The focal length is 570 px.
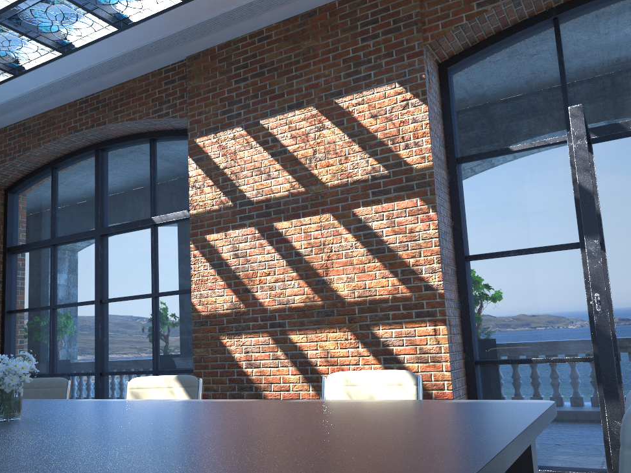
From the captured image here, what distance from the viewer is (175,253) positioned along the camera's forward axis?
6.23 metres

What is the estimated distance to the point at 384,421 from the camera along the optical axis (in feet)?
6.16

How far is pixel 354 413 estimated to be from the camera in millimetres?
2119

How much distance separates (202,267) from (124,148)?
2302 millimetres

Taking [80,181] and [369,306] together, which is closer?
[369,306]

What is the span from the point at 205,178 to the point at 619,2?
12.1 feet

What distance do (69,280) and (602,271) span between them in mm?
5950

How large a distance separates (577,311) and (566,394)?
0.61m

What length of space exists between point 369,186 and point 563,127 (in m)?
1.54

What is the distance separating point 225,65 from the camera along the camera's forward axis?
18.3 ft

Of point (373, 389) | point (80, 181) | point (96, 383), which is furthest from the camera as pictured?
point (80, 181)

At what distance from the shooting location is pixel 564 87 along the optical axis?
175 inches

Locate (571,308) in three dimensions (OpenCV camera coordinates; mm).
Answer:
(1891, 534, 4243)

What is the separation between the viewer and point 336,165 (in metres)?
4.84

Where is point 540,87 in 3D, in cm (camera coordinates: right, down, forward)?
(176, -117, 458)

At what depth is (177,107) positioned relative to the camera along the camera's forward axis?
5.87 meters

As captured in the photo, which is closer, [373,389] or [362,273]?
[373,389]

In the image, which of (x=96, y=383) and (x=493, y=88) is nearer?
(x=493, y=88)

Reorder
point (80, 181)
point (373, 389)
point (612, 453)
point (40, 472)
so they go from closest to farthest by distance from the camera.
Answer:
point (40, 472) → point (373, 389) → point (612, 453) → point (80, 181)

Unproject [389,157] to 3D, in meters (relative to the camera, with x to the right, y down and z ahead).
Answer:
(0.59, -0.63, 4.61)

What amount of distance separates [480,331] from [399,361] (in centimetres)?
73

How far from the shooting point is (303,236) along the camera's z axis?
16.1 ft

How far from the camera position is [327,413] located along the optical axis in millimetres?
2159
